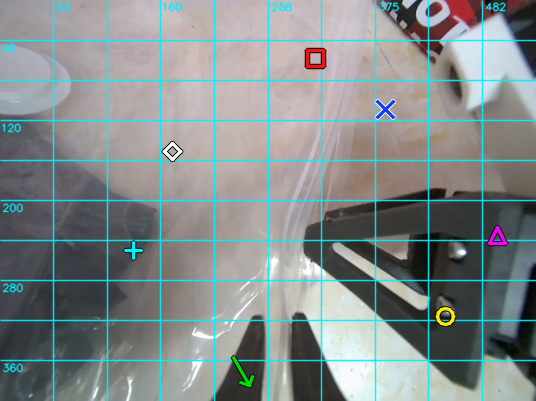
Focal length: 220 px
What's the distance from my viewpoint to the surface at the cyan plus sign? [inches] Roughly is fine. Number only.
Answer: 6
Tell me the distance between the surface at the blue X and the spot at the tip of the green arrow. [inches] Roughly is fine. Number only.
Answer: 10
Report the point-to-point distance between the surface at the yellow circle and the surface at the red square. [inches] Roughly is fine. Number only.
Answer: 9
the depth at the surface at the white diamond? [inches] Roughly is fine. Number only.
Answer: 7
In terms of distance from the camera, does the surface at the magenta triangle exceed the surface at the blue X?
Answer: No
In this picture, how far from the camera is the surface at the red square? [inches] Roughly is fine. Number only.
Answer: 9
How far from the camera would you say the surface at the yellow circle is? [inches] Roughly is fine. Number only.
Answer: 3
